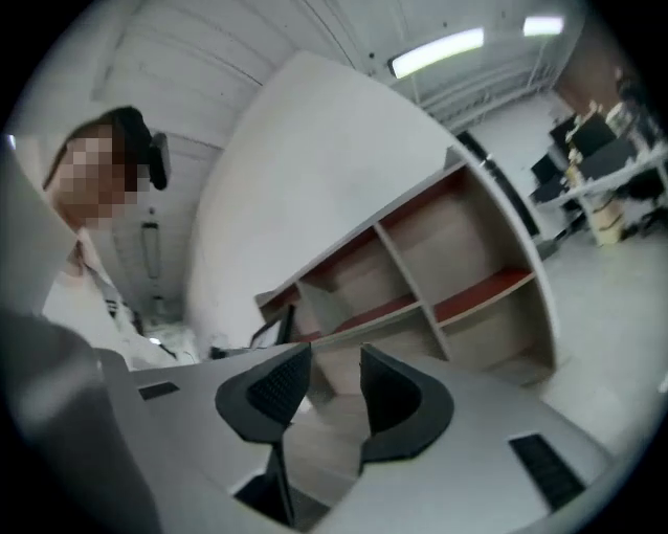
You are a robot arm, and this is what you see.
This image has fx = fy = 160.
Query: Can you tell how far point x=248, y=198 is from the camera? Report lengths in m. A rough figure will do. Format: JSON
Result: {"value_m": 0.74}
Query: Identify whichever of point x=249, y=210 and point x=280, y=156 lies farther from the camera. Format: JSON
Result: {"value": "point x=249, y=210"}
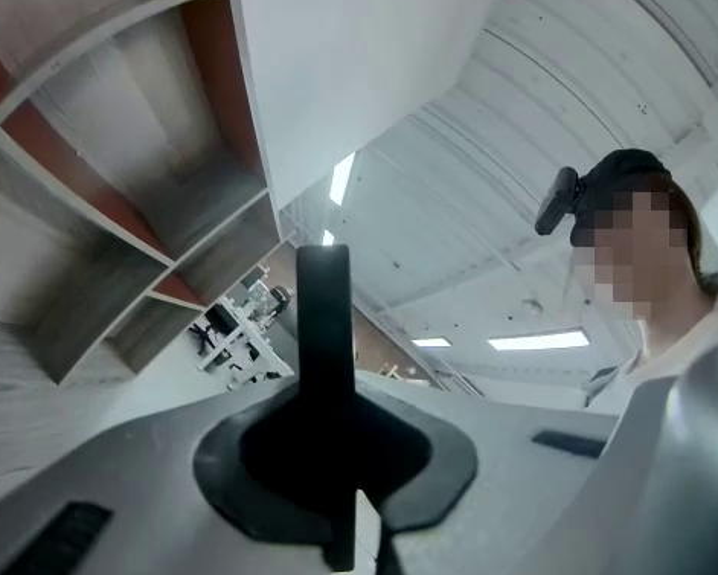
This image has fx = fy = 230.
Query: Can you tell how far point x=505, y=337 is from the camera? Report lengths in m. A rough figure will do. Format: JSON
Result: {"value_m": 2.99}
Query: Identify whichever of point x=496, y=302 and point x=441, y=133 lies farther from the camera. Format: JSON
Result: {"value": "point x=496, y=302"}
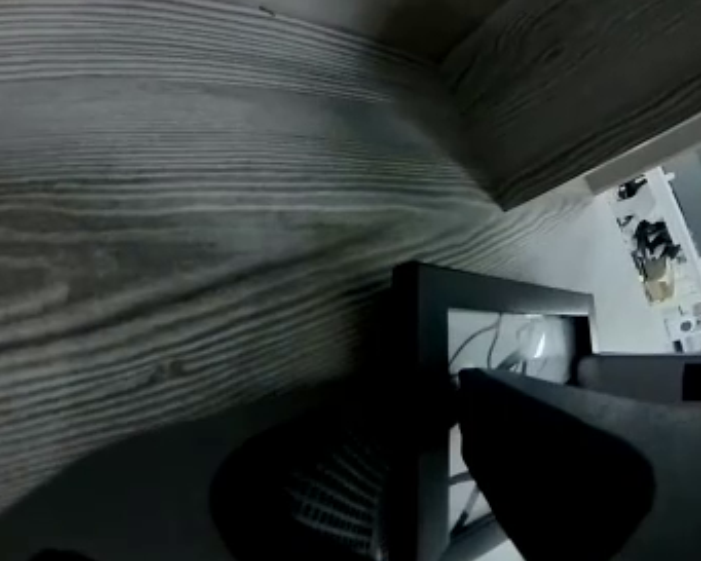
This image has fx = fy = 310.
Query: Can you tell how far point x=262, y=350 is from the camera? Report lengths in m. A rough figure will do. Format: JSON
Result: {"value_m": 0.09}
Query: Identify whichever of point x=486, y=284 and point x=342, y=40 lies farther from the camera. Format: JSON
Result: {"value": "point x=342, y=40"}
